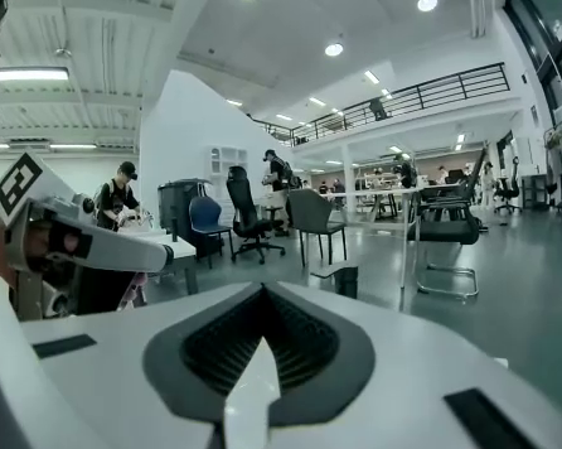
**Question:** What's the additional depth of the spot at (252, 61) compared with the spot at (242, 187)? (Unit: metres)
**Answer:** 2.94m

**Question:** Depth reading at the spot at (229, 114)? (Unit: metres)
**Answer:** 3.85m

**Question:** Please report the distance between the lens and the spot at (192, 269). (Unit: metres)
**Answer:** 1.10m

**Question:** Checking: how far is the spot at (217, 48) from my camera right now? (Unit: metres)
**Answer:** 4.15m

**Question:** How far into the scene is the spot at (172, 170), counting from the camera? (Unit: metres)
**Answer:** 2.71m

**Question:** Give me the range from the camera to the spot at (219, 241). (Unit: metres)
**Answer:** 2.65m

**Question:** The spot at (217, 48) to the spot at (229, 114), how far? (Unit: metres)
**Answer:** 2.94m

